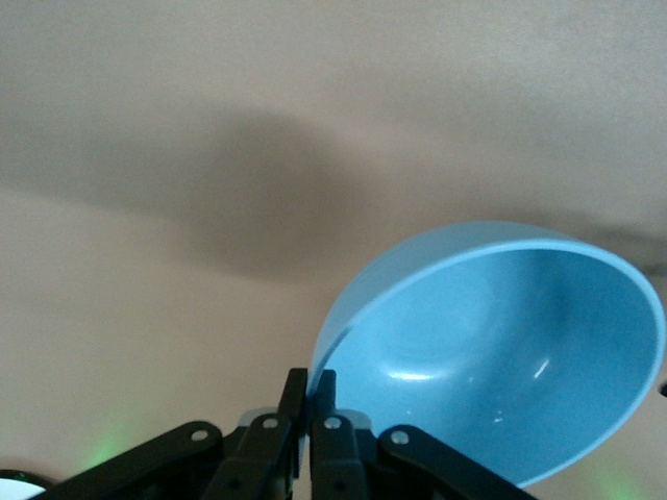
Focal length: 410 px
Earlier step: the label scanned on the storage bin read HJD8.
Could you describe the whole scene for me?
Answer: A black gripper reaches in from the bottom of the view and holds a glossy light blue bowl by its rim, tilted on its side. Behind it is a plain, pale surface with soft shadows and faint patches of green light.
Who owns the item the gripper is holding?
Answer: The photo can't tell me who owns it.
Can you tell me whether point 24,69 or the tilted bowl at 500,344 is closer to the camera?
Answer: The tilted bowl at 500,344
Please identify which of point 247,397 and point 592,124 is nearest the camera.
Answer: Point 592,124
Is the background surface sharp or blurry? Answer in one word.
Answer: Blurry
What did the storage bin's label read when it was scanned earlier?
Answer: It read HJD8.
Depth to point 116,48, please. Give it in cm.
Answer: 26.2 centimetres
